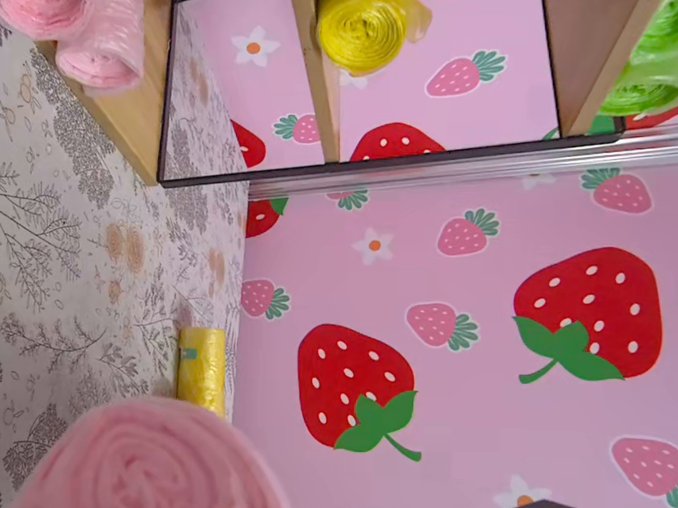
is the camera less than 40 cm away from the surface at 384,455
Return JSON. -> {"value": false}
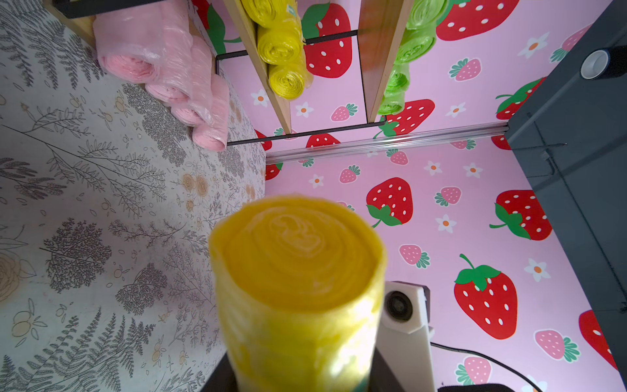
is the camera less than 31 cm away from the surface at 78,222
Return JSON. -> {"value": true}
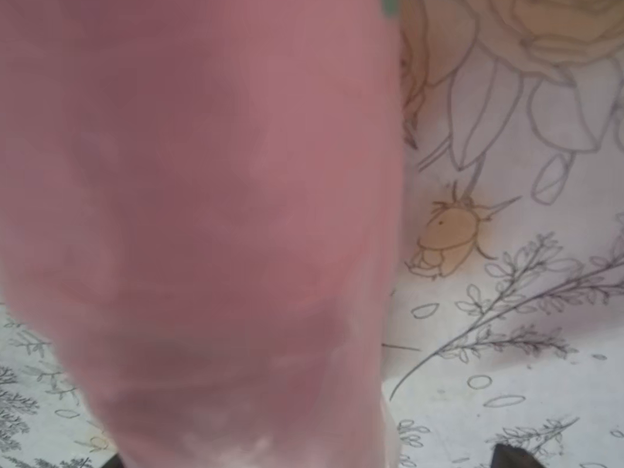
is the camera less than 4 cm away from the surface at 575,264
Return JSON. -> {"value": false}
